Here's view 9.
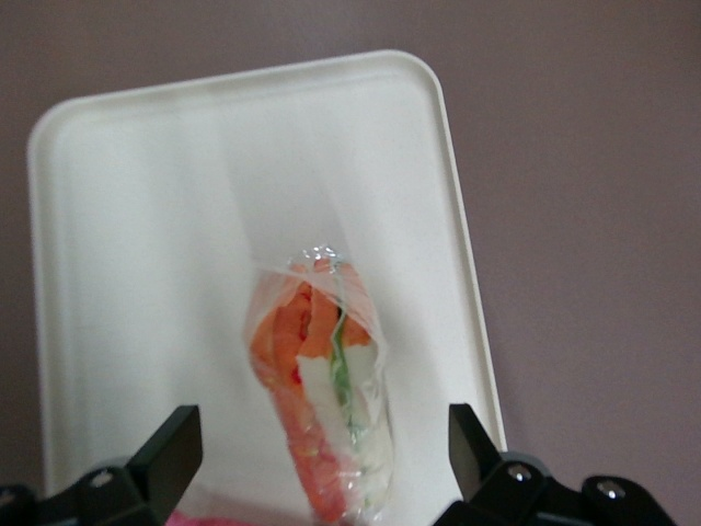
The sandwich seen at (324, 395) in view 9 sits 194 millimetres from the camera.
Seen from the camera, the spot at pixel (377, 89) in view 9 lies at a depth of 281 millimetres.
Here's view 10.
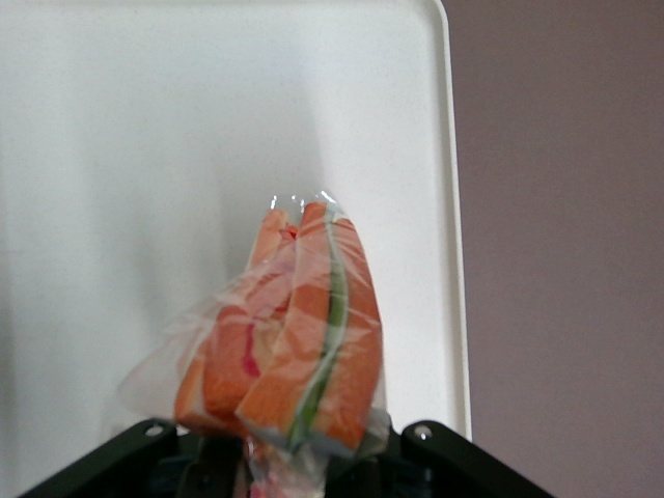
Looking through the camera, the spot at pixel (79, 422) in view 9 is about 257 millimetres away.
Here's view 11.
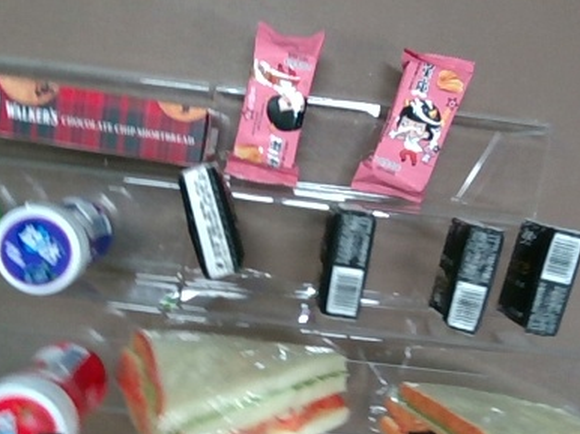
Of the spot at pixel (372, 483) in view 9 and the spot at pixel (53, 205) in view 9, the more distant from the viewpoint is the spot at pixel (53, 205) in view 9.
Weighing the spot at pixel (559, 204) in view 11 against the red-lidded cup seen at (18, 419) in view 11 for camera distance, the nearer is the red-lidded cup seen at (18, 419) in view 11.
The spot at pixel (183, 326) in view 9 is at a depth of 263 millimetres.
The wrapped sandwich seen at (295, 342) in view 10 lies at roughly 104 millimetres from the camera.
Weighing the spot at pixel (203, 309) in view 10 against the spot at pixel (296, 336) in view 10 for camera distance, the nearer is the spot at pixel (296, 336) in view 10.
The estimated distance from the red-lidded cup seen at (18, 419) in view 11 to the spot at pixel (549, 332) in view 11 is 336 millimetres.
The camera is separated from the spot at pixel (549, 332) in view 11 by 394 millimetres.
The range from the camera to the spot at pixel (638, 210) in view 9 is 269 millimetres.
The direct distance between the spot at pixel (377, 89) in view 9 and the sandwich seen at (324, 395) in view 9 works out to 199 millimetres.
